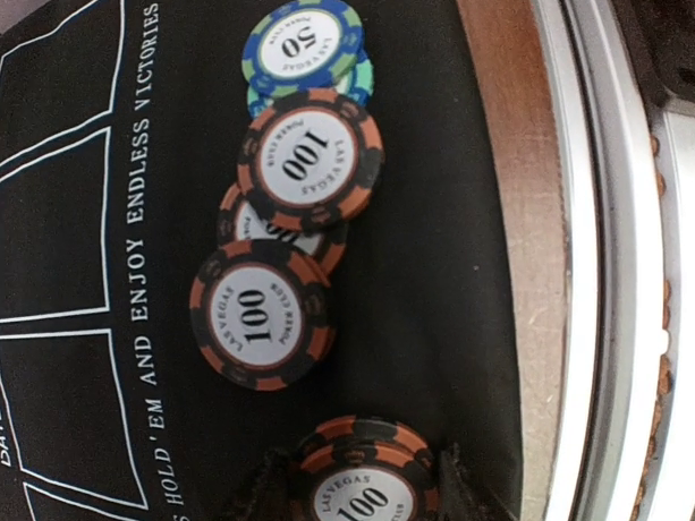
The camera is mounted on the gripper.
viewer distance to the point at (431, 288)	0.094 meters
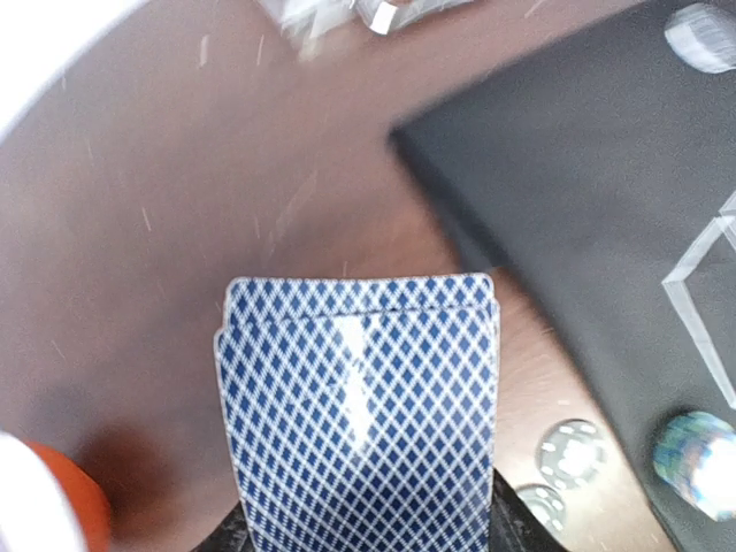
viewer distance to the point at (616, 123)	0.190 meters
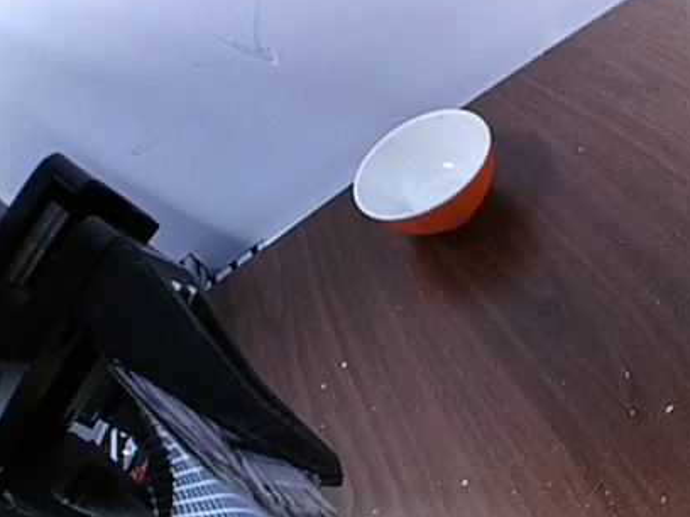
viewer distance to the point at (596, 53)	0.493 meters
